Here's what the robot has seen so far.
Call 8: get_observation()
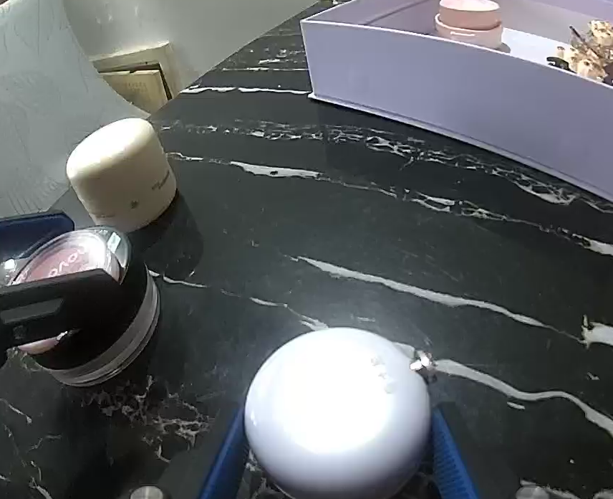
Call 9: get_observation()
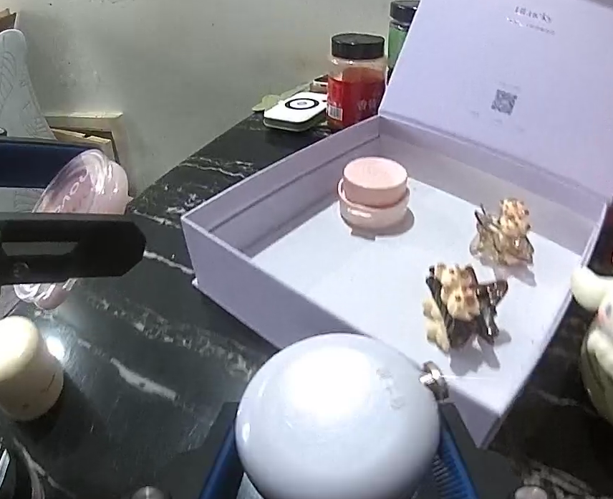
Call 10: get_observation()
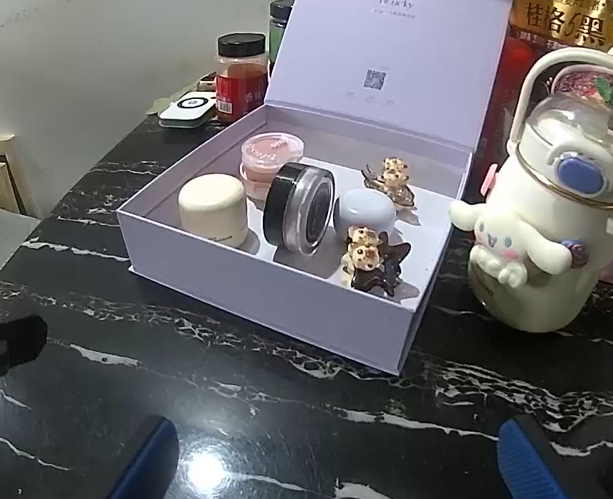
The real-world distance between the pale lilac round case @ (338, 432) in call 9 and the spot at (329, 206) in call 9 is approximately 0.297 meters.
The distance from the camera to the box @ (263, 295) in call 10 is 0.279 meters.
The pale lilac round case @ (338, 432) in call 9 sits 0.088 meters from the camera.
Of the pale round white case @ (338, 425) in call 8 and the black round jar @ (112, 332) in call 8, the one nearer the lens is the pale round white case.
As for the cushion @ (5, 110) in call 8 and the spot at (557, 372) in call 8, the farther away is the cushion @ (5, 110) in call 8.
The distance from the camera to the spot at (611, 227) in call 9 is 0.319 meters.
